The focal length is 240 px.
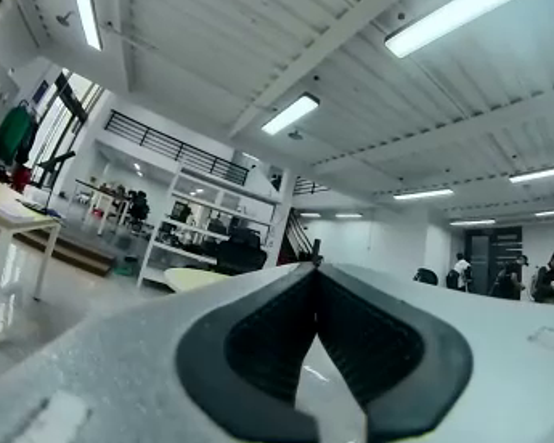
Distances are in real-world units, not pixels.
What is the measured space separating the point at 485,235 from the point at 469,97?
5.267 metres

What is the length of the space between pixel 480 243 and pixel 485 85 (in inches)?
214.51

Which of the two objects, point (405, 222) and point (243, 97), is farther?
point (405, 222)

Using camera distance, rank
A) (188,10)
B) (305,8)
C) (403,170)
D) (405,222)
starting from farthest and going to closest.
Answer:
1. (405,222)
2. (403,170)
3. (188,10)
4. (305,8)

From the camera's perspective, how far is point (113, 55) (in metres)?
2.694

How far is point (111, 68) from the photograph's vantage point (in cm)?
303.8

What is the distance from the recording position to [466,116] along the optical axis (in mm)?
2109

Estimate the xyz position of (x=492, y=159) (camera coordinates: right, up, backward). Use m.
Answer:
(3.353, 0.752, -2.872)

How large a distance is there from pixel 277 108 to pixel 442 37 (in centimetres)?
232.5

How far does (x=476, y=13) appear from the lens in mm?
737

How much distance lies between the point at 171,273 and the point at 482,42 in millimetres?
2931

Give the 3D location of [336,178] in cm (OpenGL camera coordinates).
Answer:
(135.8, 94.3, -542.4)

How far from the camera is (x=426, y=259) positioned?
17.090 feet

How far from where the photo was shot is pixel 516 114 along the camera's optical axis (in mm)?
1634

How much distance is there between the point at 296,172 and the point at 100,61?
410.9cm

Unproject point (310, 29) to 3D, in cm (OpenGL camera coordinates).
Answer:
(25.6, 163.5, -164.4)

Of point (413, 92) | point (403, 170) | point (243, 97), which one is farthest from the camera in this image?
point (403, 170)

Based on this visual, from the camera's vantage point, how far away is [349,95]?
2.445 m

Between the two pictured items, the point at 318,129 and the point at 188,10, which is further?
the point at 318,129

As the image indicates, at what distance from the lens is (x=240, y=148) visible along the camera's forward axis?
14.918ft

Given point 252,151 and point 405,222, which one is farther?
point 405,222

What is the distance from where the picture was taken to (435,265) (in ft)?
17.386

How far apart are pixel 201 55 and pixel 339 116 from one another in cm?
196.0
